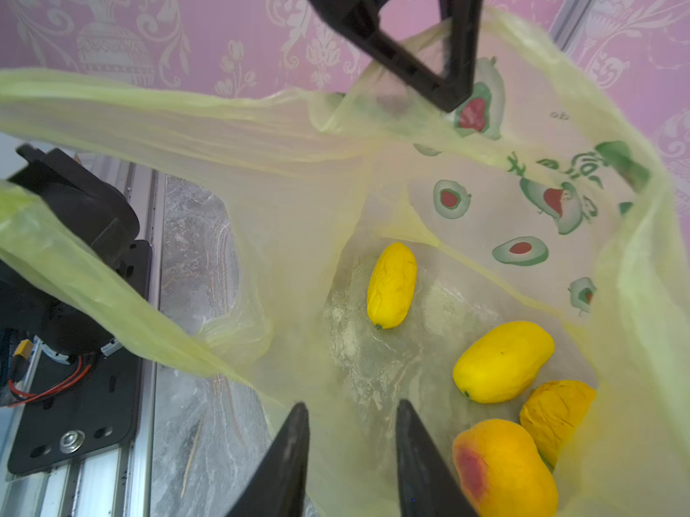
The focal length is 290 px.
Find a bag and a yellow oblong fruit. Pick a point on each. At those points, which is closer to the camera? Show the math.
Bag: pixel (540, 162), depth: about 16.1 cm
Yellow oblong fruit: pixel (392, 281), depth: about 31.1 cm
Comparison: 16.1 < 31.1
Closer to the camera: bag
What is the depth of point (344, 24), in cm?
9.7
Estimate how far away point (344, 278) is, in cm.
36.2
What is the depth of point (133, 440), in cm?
22.4
